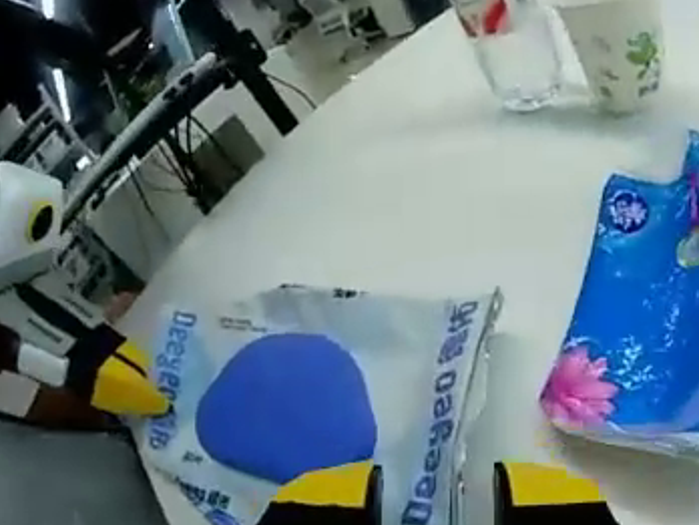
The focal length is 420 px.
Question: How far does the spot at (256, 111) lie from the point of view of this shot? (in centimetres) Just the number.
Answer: 182.7

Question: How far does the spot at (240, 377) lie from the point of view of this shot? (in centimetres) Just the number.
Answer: 21.6

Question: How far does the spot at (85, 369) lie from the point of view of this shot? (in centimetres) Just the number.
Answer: 20.0

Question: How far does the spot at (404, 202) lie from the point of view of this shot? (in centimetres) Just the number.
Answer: 27.3

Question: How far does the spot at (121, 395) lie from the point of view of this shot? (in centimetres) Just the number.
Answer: 21.0

